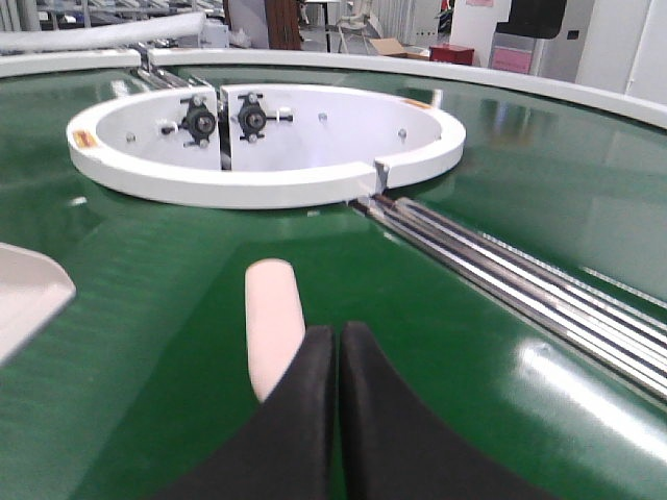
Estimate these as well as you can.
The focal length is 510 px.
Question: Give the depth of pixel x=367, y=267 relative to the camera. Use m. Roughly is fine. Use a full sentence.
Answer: The estimated depth of pixel x=367, y=267 from the camera is 0.52 metres.

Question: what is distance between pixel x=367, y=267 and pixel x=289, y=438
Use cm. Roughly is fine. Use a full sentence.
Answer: The Euclidean distance from pixel x=367, y=267 to pixel x=289, y=438 measures 45 centimetres.

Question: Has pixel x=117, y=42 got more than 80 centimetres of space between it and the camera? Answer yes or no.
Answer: yes

